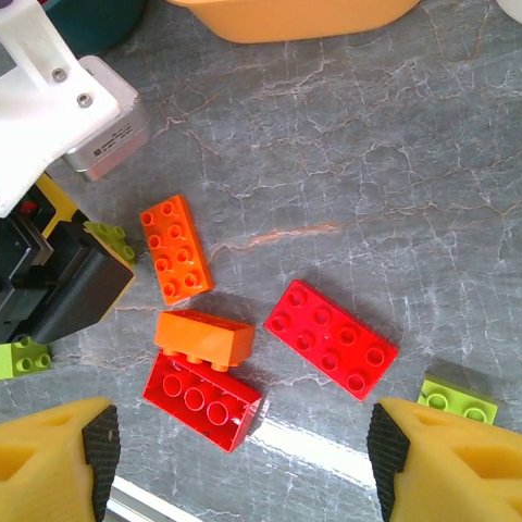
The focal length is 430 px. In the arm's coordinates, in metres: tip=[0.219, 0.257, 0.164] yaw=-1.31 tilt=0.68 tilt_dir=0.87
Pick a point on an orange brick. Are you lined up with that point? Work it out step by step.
Orange brick: pixel (168, 223)
Where the gripper would land if lowered straight down: (351, 349)
Error right in the picture: about -0.113 m
Error up in the picture: about 0.072 m
Picture right, in the arm's axes = (cos(yaw), sin(yaw)) = (cos(-1.31), sin(-1.31)) = (0.258, -0.966)
Picture up, in the arm's axes = (-sin(yaw), cos(yaw)) = (0.966, 0.258)
Move = error right * picture right + error up * picture up = -0.113 * (0.258, -0.966) + 0.072 * (0.966, 0.258) = (0.040, 0.128) m
Goal = tip + move = (0.219, 0.257) + (0.040, 0.128) = (0.259, 0.385) m
Length of the move = sqrt(0.040^2 + 0.128^2) = 0.134 m
Lined up (within 0.02 m)? 0.134 >= 0.02, so no
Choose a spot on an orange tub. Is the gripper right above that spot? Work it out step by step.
Orange tub: pixel (238, 21)
Where the gripper would land if lowered straight down: (351, 349)
Error right in the picture: about -0.052 m
Error up in the picture: about 0.174 m
Picture right, in the arm's axes = (cos(yaw), sin(yaw)) = (cos(-1.31), sin(-1.31)) = (0.258, -0.966)
Picture up, in the arm's axes = (-sin(yaw), cos(yaw)) = (0.966, 0.258)
Move = error right * picture right + error up * picture up = -0.052 * (0.258, -0.966) + 0.174 * (0.966, 0.258) = (0.155, 0.095) m
Goal = tip + move = (0.219, 0.257) + (0.155, 0.095) = (0.374, 0.352) m
Length of the move = sqrt(0.155^2 + 0.095^2) = 0.182 m
Lined up (within 0.02 m)? 0.182 >= 0.02, so no
